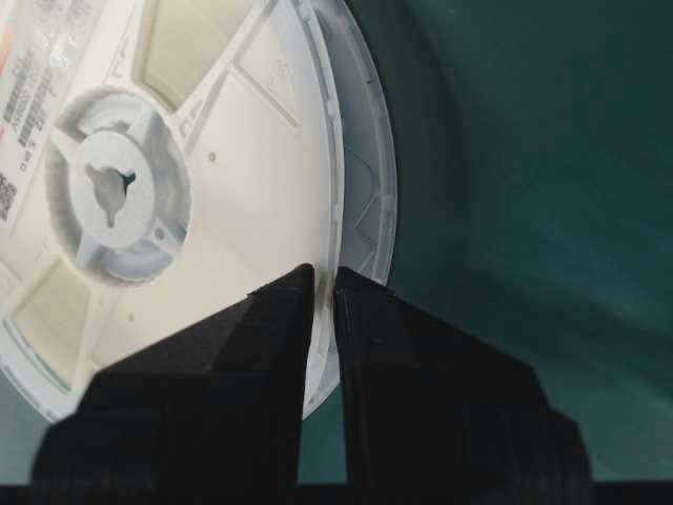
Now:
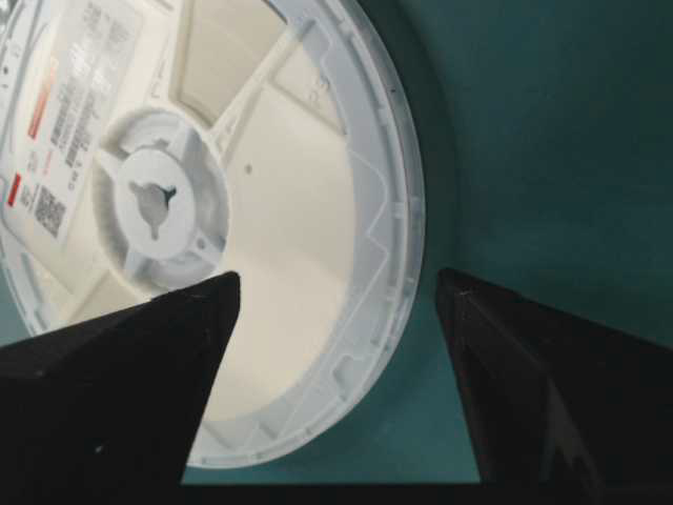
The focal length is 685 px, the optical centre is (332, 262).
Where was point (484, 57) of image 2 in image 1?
[597, 144]
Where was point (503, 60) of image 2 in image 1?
[620, 150]
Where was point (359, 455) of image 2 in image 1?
out of view
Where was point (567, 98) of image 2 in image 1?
out of view
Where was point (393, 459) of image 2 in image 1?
out of view
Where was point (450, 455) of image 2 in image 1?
out of view
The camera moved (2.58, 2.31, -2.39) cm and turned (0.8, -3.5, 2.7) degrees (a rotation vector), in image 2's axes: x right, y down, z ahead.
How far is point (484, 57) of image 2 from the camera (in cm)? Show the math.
Match in image 1: (597, 144)
Lens distortion: small
Without the rotation = (597, 144) rotated by (-0.8, 3.5, -2.7) degrees = (640, 137)
Parallax in x = 640 - 484 = 156 px
Pixels from centre = 640 - 332 = 308 px
Depth = (focal length × move right - pixels from centre × move ahead) / parallax = (685 × 2.58 - 308 × (-2.39)) / 156 = (1767.3 - (-736.12)) / 156 = 2503.42 / 156 = 16.0 cm
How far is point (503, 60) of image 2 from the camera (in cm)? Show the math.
Match in image 1: (620, 150)
Lens distortion: small
Without the rotation = (620, 150) rotated by (-0.8, 3.5, -2.7) degrees = (664, 142)
Parallax in x = 664 - 503 = 161 px
Pixels from centre = 664 - 332 = 332 px
Depth = (focal length × move right - pixels from centre × move ahead) / parallax = (685 × 2.58 - 332 × (-2.39)) / 161 = (1767.3 - (-793.48)) / 161 = 2560.78 / 161 = 15.9 cm
